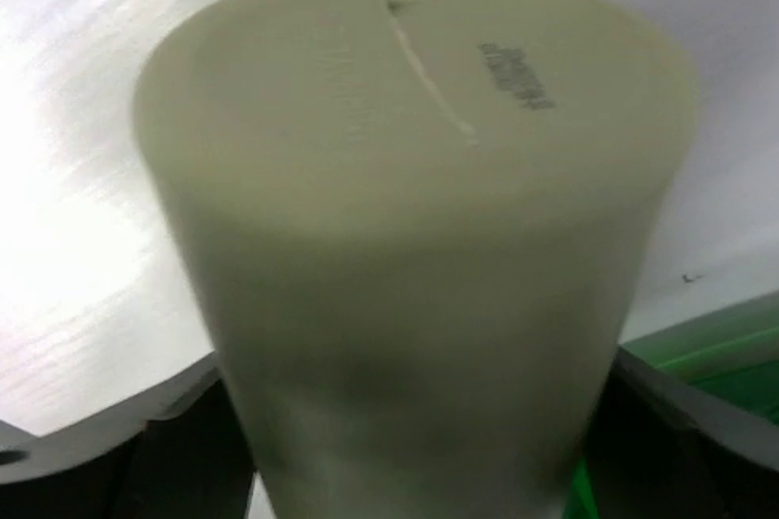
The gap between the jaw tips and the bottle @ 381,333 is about 2.9 in.
